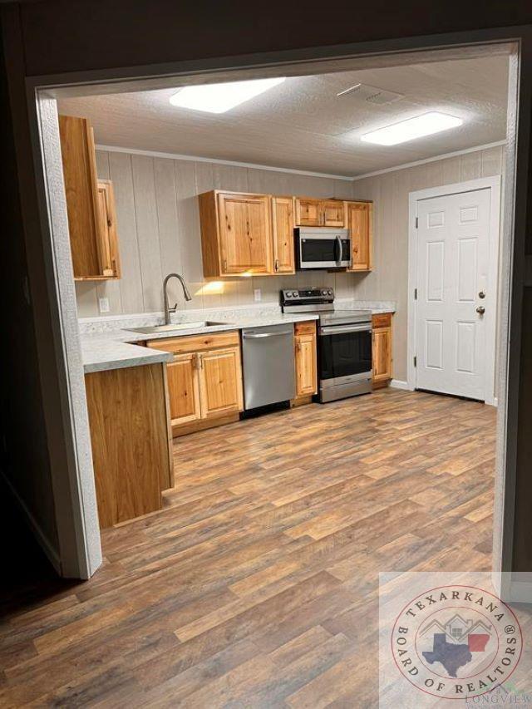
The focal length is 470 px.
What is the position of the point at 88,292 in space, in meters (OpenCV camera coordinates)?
(-1.50, -0.53, 4.02)

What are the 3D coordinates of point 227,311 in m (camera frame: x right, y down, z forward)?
(-0.39, -0.44, 4.80)

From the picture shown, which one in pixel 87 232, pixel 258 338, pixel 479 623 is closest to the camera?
pixel 479 623

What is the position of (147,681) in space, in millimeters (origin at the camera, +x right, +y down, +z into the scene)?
(-385, 1061, 1538)

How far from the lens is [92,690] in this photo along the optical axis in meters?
1.51

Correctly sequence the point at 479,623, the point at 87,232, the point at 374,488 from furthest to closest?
the point at 374,488 > the point at 87,232 > the point at 479,623

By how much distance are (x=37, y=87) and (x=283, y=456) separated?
8.57 ft

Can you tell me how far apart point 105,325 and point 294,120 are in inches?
89.3

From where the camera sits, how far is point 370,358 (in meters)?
5.22

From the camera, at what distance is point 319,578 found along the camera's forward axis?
6.67 ft

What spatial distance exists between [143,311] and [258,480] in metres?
2.05

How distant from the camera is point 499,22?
1.54 metres

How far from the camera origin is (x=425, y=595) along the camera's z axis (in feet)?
6.24

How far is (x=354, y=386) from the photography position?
5113mm

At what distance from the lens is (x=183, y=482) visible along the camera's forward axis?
10.1ft

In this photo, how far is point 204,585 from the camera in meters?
2.02

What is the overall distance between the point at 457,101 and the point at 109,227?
270cm

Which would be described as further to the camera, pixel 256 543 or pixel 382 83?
pixel 382 83

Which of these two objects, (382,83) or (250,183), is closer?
(382,83)

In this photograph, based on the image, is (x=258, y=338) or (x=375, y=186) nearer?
(x=258, y=338)

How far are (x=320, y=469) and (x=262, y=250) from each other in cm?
237

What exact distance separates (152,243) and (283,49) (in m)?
2.88

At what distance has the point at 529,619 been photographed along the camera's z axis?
1.75m
